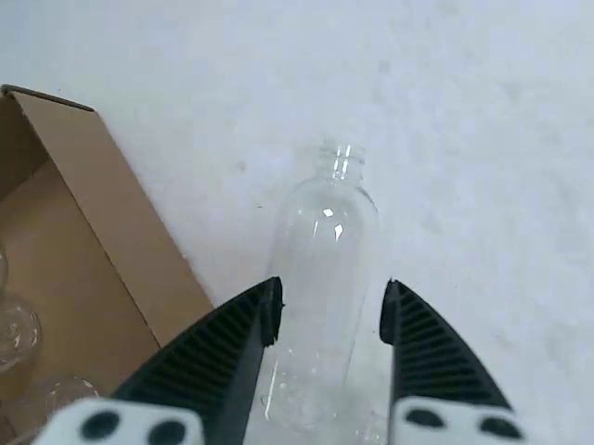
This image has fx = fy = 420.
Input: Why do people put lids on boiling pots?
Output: A lid keeps heat in, so the water boils faster.
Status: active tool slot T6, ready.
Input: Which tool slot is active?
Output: The active tool slot is T6.
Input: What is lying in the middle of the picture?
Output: A clear, empty bottle.
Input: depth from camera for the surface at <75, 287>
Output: Approximately 23.1 cm.
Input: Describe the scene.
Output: A gripper with two dark fingers is positioned over a clear, empty item lying on a pale surface. To the left is an open box with more clear, rounded items inside.
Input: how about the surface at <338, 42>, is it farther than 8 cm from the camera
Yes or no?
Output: Yes.
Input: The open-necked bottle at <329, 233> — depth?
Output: Approximately 19.2 cm.
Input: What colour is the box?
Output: The box is brown.
